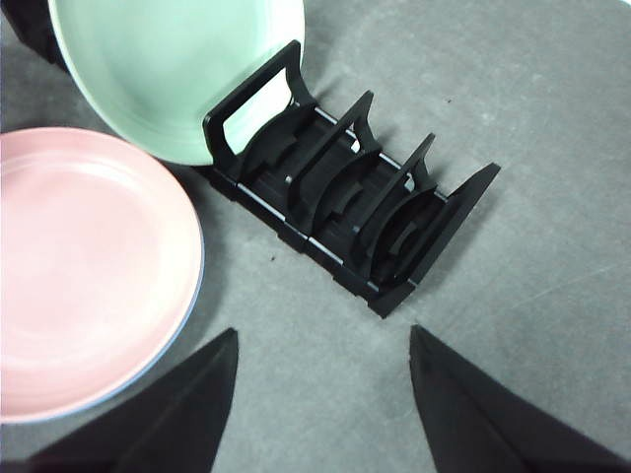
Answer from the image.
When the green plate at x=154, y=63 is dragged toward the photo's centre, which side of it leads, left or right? right
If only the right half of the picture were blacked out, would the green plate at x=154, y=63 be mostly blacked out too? no
